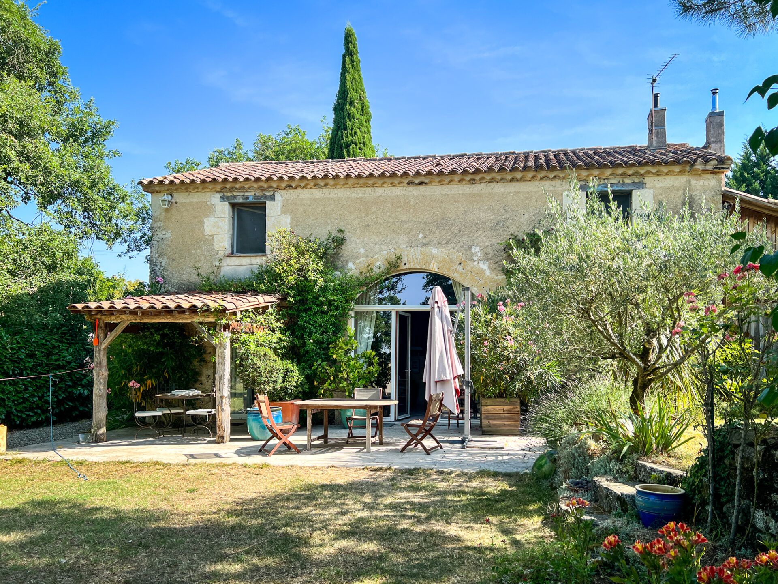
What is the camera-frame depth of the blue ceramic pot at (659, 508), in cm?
371.1
